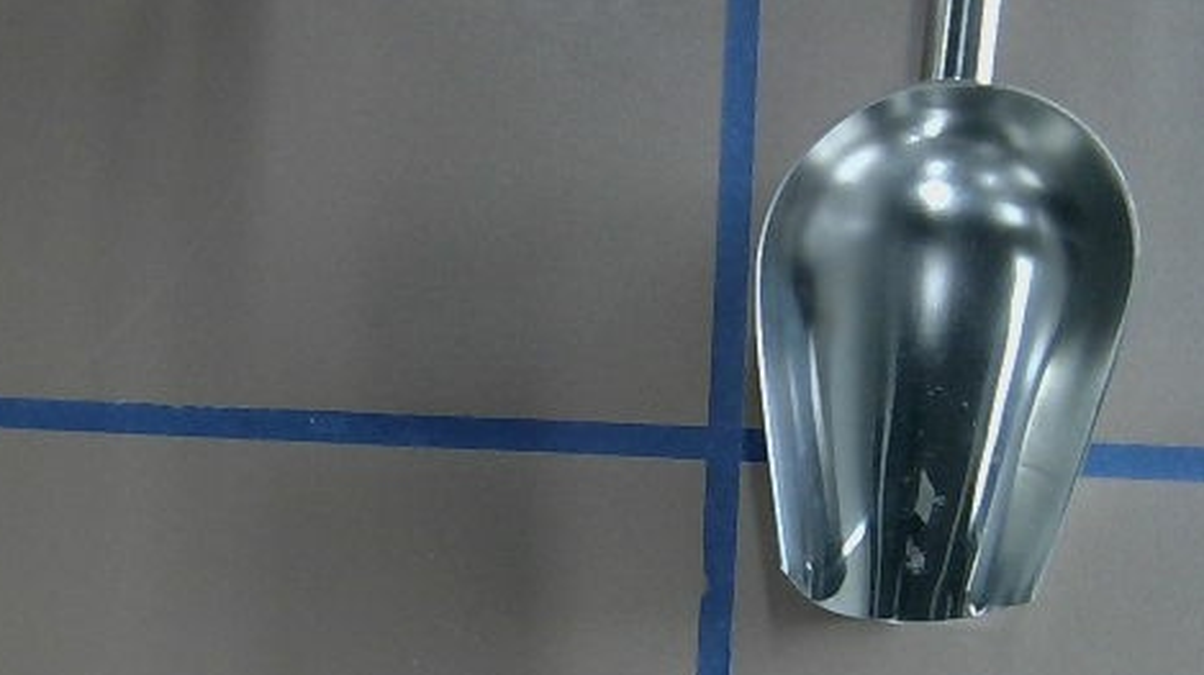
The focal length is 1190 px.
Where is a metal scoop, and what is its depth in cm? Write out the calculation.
Position in the image: (948, 242)
Edge pixels: (779, 191), (1133, 265)
Span in pixels = sqrt((1133 - 779)^2 + (265 - 191)^2) = 362 px
Real span ≈ 9.3 cm
Depth = focal length * real span / span in pixels = 1190 * 9.3 / 362 = 30.6 cm
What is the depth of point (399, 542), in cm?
36.6
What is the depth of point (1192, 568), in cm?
34.1
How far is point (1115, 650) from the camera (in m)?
0.342
